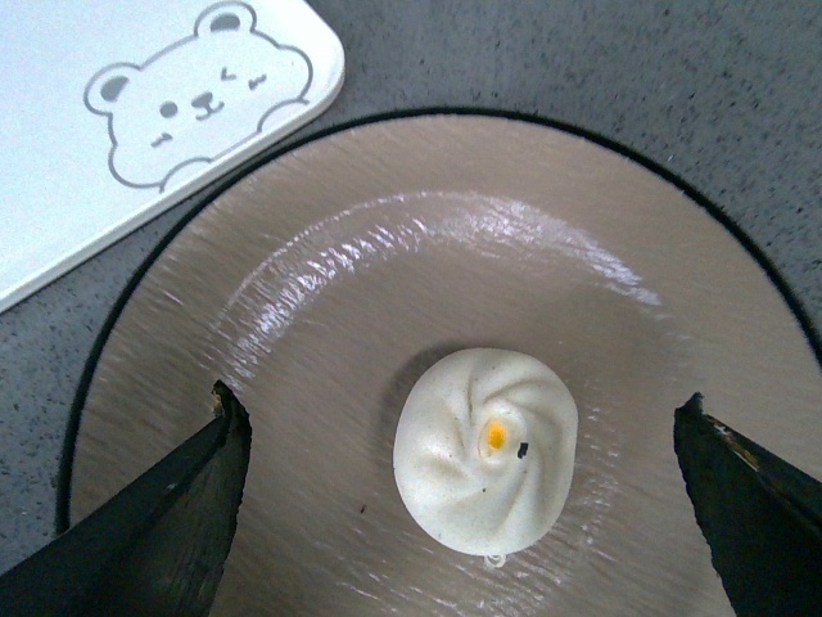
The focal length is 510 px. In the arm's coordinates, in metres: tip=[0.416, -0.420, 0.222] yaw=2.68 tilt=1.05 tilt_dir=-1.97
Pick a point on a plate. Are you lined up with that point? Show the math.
Plate: pixel (394, 244)
Going straight down, the gripper lands at: (456, 471)
Error right in the image ≈ -0.021 m
Error up in the image ≈ 0.085 m
Image right, in the arm's axes = (cos(yaw), sin(yaw)) = (cos(2.68), sin(2.68)) = (-0.895, 0.445)
Image up, in the arm's axes = (-sin(yaw), cos(yaw)) = (-0.445, -0.895)
Move = error right * image right + error up * image up = -0.021 * (-0.895, 0.445) + 0.085 * (-0.445, -0.895) = (-0.019, -0.085) m
New position = tip + move = (0.416, -0.420) + (-0.019, -0.085) = (0.397, -0.505) m
Distance to move = sqrt((-0.019)^2 + (-0.085)^2) = 0.087 m
Lined up (within 0.02 m)? 0.087 >= 0.02, so no
